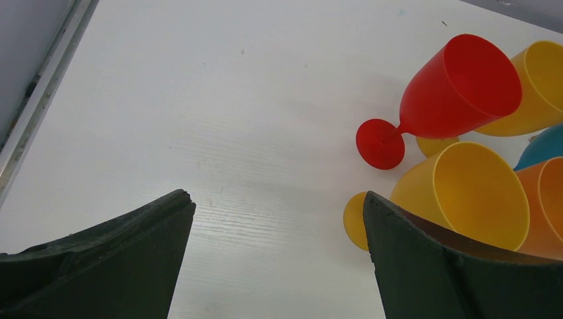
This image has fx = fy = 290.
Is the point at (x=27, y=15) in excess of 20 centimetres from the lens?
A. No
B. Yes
B

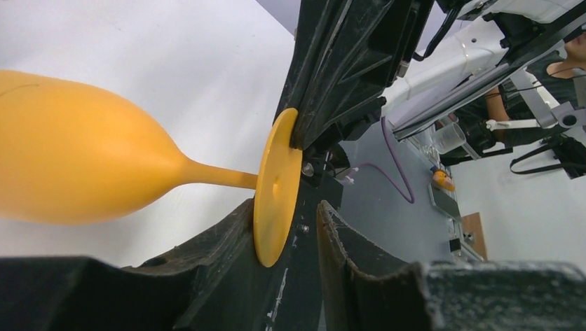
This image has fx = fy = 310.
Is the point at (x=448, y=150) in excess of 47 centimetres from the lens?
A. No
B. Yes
B

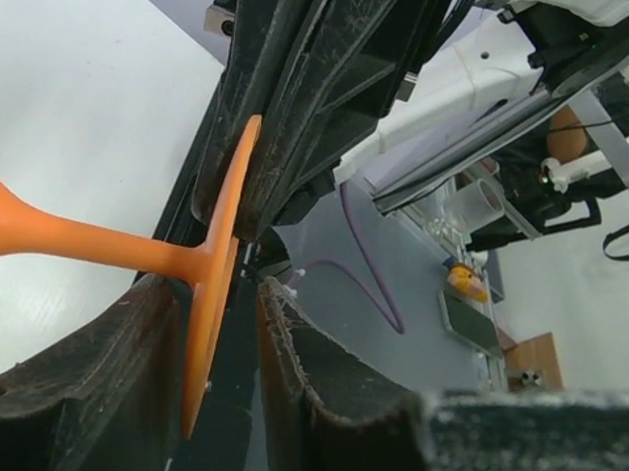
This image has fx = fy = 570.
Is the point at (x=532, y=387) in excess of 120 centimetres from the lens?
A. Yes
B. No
A

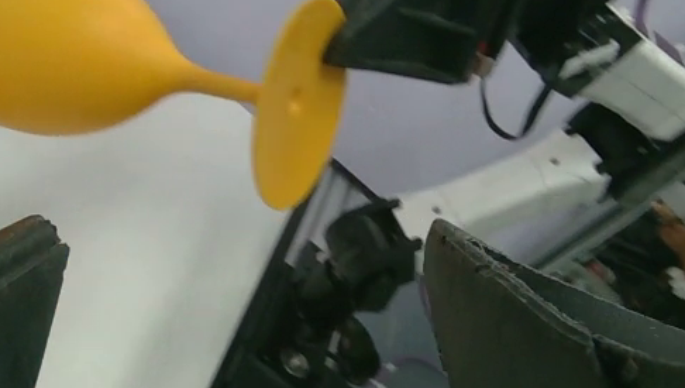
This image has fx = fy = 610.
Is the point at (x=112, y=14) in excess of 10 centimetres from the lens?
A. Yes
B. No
A

